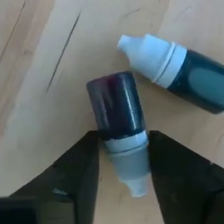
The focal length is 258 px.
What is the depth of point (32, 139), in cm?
10.5
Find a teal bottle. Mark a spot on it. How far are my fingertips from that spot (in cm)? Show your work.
Where the fingertips would meet: at (129, 145), depth ≈ 10.9 cm
Teal bottle: at (194, 78), depth ≈ 9.0 cm
Ahead = object depth - fingertip depth = 9.0 - 10.9 = -1.9 cm
Right of the fingertips ≈ 2.1 cm
Down from the fingertips ≈ -2.7 cm
Total distance = √(ahead² + right² + down²) = √((-1.9)² + 2.1² + (-2.7)²) = 3.9 cm
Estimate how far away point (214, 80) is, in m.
0.09
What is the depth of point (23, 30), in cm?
10.4
